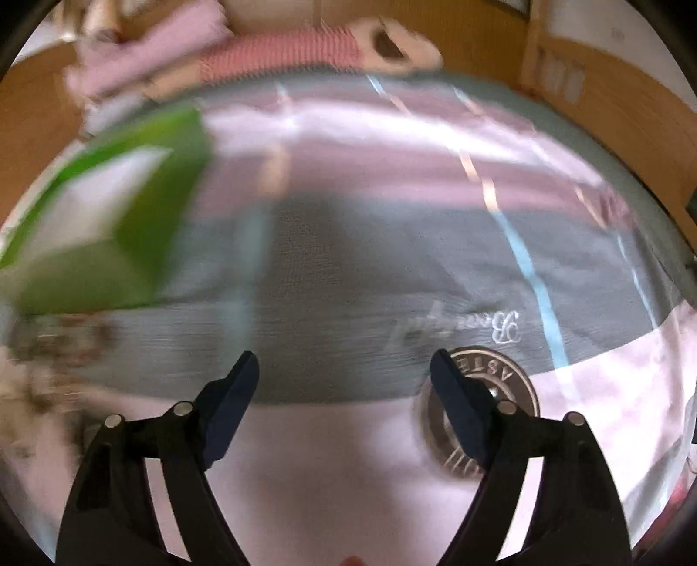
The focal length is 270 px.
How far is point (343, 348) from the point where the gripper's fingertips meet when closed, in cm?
0.8

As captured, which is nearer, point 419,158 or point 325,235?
point 325,235

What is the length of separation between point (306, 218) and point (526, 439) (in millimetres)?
183

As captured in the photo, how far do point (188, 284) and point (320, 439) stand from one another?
4.91 inches

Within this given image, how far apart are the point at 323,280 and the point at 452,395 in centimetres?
10.0

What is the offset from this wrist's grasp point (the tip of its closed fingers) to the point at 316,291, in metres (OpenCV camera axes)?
(-0.017, -0.032, 0.026)

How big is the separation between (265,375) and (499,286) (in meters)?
0.156

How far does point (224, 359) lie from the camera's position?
0.130 metres

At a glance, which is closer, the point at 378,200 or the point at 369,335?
the point at 369,335

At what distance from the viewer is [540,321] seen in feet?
0.475

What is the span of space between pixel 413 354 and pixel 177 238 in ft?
0.618

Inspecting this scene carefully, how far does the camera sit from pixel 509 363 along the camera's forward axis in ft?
0.424

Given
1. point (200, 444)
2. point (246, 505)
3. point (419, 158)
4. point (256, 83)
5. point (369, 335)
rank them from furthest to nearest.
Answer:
point (256, 83) > point (419, 158) > point (369, 335) > point (246, 505) > point (200, 444)

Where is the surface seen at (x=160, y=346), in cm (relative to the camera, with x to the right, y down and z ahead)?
(-11.0, 3.8, 13.0)

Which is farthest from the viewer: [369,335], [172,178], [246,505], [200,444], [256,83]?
[256,83]

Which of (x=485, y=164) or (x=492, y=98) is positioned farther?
(x=492, y=98)

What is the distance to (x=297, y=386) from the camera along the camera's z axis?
124mm

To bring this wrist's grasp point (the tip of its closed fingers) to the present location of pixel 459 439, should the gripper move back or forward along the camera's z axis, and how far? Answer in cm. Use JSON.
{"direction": "back", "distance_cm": 5.3}

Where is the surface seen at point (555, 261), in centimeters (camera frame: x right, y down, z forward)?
(18.2, -2.0, 17.7)

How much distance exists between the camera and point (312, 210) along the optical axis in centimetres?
19.5

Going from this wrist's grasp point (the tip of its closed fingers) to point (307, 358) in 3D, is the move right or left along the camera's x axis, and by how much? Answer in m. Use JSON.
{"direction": "left", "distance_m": 0.020}

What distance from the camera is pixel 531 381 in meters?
0.122

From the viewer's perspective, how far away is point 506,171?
0.834 ft

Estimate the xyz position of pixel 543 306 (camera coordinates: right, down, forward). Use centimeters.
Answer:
(14.1, 1.6, 15.1)

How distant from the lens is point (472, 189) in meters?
0.223

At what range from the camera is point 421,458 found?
10.3 cm

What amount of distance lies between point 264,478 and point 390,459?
0.060 metres
